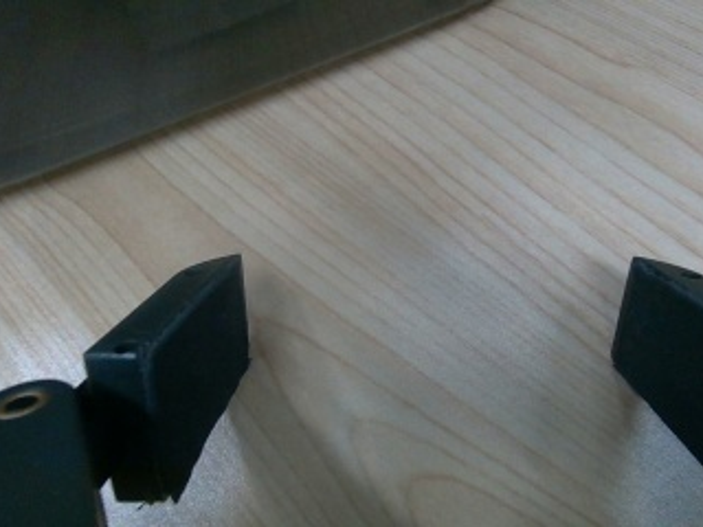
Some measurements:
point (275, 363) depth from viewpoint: 0.102 meters
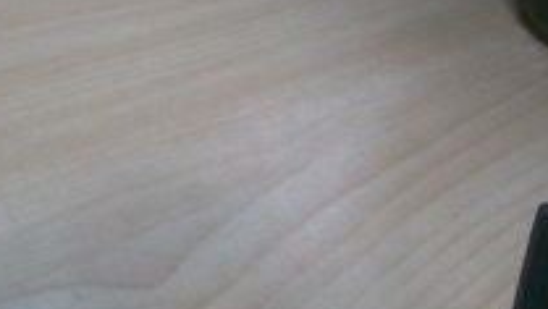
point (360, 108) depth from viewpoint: 0.190 meters
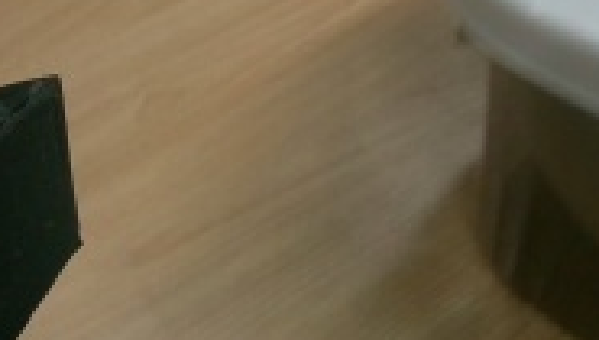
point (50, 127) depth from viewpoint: 0.088 meters
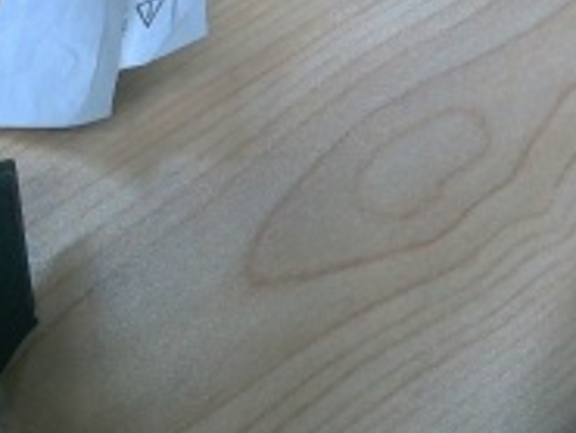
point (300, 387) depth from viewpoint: 0.095 meters
